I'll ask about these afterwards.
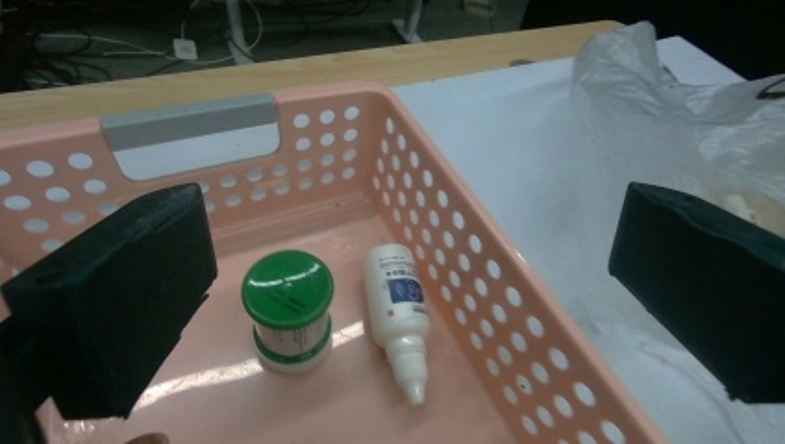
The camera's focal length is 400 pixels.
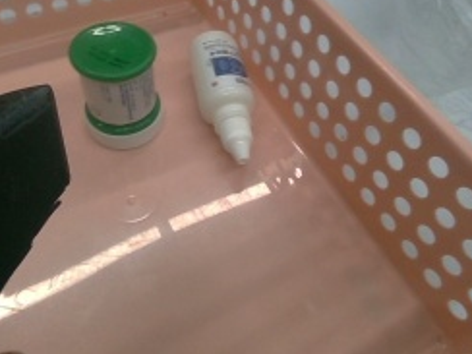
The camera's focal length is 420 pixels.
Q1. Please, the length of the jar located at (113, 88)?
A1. Around 2.5 inches

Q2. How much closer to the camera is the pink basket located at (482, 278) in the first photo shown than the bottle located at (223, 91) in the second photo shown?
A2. 1.2 inches

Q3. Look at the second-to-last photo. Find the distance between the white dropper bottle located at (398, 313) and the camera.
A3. Around 7.9 inches

